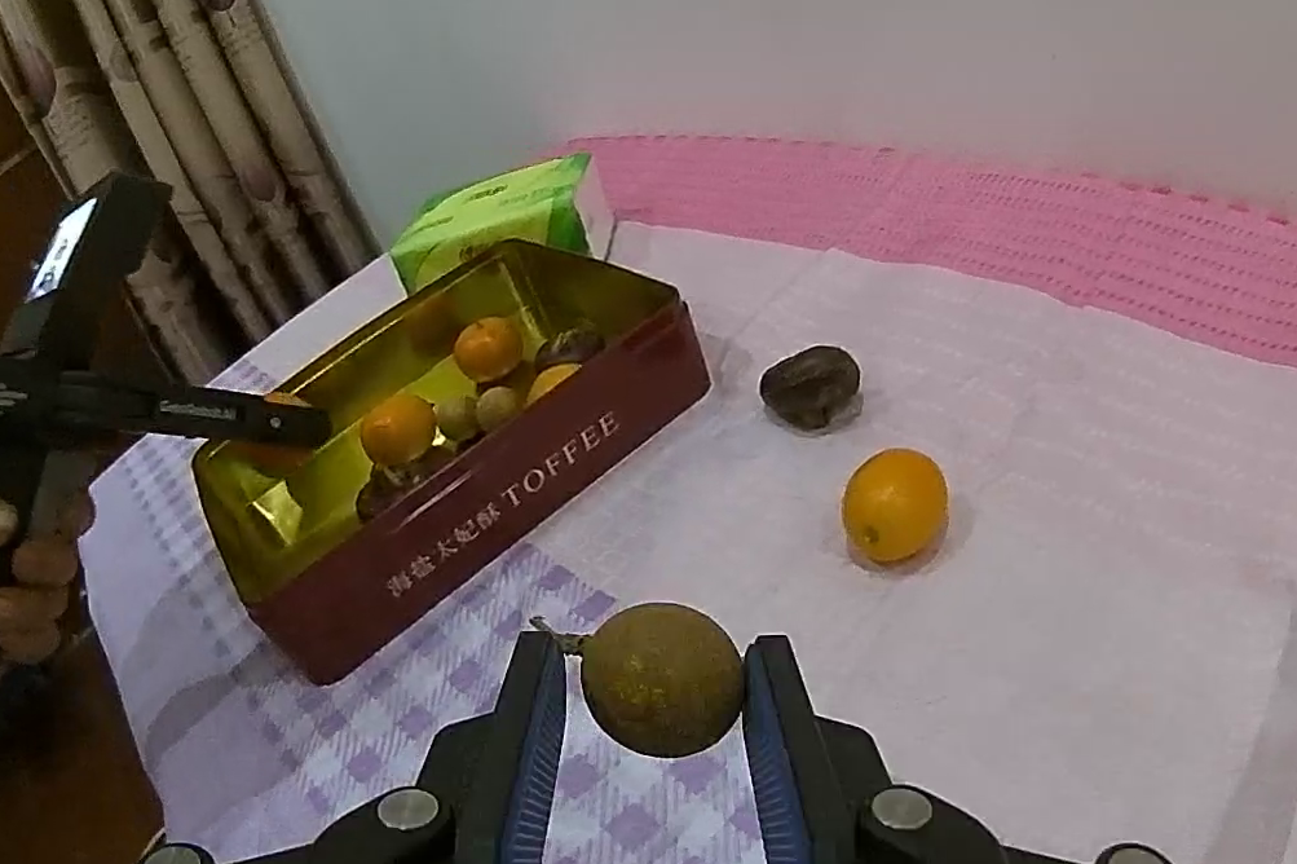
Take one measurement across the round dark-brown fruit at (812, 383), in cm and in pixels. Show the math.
Real size ≈ 3.9 cm
Edges: (777, 416), (847, 352)
Apparent size = √((847 − 777)² + (416 − 352)²) = 95 px
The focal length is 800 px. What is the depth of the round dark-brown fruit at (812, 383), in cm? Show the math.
Depth = focal length × real size / apparent size = 800 × 3.9 / 95 = 32.8 cm
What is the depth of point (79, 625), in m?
1.261
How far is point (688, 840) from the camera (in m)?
0.215
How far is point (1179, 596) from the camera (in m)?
0.219
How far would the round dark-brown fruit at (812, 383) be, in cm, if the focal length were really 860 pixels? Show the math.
Depth = focal length × real size / apparent size = 860 × 3.9 / 95 = 35.3 cm
